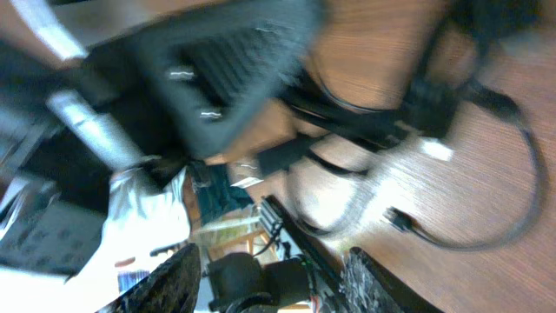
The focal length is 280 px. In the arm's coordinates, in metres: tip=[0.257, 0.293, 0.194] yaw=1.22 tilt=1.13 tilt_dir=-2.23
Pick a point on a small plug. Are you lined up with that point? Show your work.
Small plug: pixel (400, 220)
Going straight down, the gripper lands at: (554, 190)
Gap right in the image ≈ -0.115 m
Gap up in the image ≈ -0.061 m
Image right, in the arm's axes = (cos(yaw), sin(yaw)) = (cos(1.22), sin(1.22)) = (0.344, 0.939)
Image up, in the arm's axes = (-sin(yaw), cos(yaw)) = (-0.939, 0.344)
Move = gap right × image right + gap up × image up = -0.115 × (0.344, 0.939) + (-0.061) × (-0.939, 0.344) = (0.018, -0.129) m
Goal = tip + move = (0.257, 0.293) + (0.018, -0.129) = (0.275, 0.164) m
Distance to move = √(0.018² + (-0.129)²) = 0.130 m
Lined up (within 0.02 m)? 0.130 ≥ 0.02, so no
